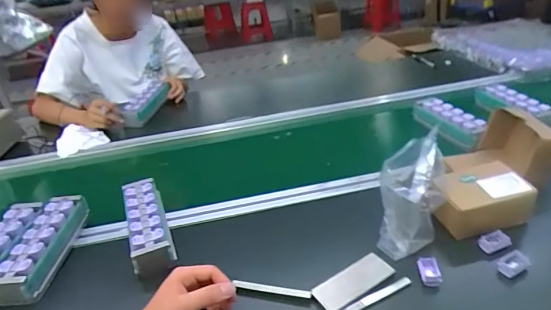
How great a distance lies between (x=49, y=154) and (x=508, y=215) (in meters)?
0.936

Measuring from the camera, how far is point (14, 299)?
525 mm

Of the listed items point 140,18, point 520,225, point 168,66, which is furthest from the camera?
point 168,66

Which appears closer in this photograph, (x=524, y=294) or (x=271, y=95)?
(x=524, y=294)

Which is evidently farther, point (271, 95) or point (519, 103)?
point (271, 95)

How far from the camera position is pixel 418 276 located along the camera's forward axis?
1.661ft

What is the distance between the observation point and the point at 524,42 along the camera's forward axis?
51.09 inches

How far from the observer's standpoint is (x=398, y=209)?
53.4 cm

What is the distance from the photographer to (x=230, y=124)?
94.8 cm

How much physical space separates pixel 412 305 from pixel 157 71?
106.6 centimetres

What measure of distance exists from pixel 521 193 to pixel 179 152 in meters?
0.715

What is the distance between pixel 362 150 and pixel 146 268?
70.7cm

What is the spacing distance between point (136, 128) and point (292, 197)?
51.2cm

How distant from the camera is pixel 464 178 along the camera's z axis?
0.585m

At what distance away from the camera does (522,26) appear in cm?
135.4

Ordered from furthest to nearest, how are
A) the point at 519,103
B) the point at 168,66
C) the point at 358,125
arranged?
the point at 168,66, the point at 358,125, the point at 519,103

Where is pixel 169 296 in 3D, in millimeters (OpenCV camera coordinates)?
(-117, 157, 434)

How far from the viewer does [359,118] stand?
3.418ft

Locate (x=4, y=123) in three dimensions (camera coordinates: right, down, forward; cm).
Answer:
(-66.8, -7.8, 96.8)

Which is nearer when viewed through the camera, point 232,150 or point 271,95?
point 232,150

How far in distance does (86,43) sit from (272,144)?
0.581m

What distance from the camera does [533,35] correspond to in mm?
1309

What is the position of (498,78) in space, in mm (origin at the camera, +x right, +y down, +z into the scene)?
(602, -208, 1059)
